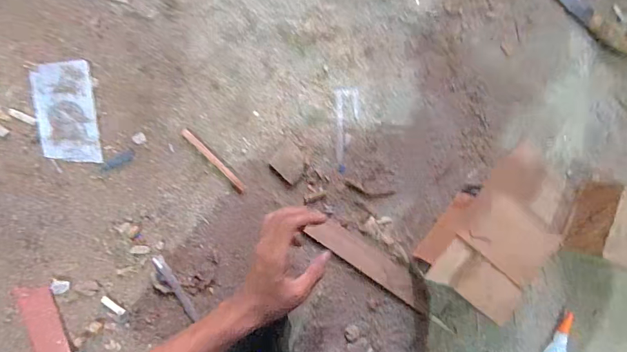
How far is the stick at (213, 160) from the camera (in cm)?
52.2
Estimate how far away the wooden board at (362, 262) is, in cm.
55.3
